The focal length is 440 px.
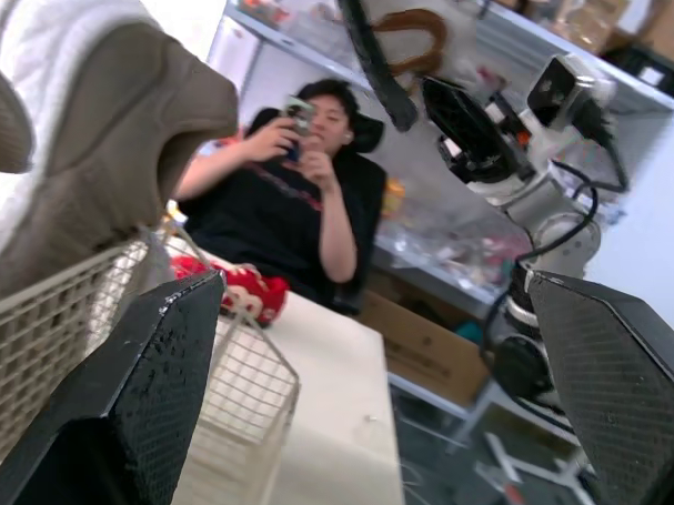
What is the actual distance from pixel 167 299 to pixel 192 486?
33.7cm

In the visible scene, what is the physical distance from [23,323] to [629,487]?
0.236m

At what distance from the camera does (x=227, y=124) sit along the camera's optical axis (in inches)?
9.59

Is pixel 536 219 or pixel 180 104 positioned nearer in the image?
pixel 180 104

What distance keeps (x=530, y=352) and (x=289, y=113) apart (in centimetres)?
77.5

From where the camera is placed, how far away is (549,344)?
0.312 feet

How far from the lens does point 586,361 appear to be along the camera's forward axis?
7.9 cm

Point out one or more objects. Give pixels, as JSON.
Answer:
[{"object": "seated person", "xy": [302, 173]}]

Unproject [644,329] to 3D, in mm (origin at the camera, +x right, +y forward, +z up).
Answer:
(47, 67, -12)

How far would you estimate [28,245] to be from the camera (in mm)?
219

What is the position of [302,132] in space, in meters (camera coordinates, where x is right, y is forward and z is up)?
(-0.079, 1.004, 0.275)

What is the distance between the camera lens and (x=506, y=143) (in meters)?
0.358

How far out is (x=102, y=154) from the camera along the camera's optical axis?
0.696 feet

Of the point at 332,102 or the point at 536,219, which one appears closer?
the point at 536,219

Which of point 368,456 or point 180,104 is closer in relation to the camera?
point 180,104

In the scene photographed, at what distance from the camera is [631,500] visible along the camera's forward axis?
0.067 meters

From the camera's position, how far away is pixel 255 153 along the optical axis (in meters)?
1.012

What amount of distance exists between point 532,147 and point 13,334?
1.245ft
